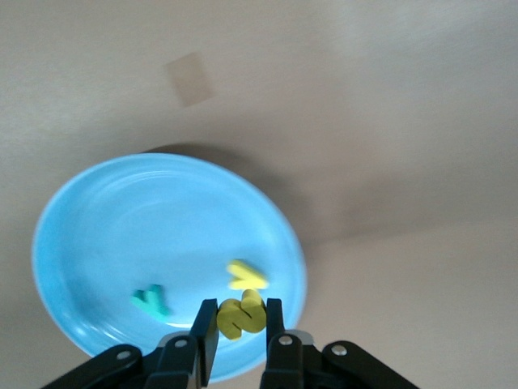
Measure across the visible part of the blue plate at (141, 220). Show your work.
Real size ≈ 18.7 cm
Edges: (34, 273), (290, 227)
Size in the image = √((290 - 34)² + (273 - 227)²) = 260 px
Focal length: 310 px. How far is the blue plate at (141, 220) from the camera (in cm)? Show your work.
Distance from the camera = focal length · real size / size in the image = 310 · 18.7 / 260 = 22.3 cm
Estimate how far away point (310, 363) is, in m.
0.111
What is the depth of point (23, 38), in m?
0.199
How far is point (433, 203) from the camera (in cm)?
23.1
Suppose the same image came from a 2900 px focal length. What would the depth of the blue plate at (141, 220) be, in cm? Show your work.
Distance from the camera = focal length · real size / size in the image = 2900 · 18.7 / 260 = 208.6 cm
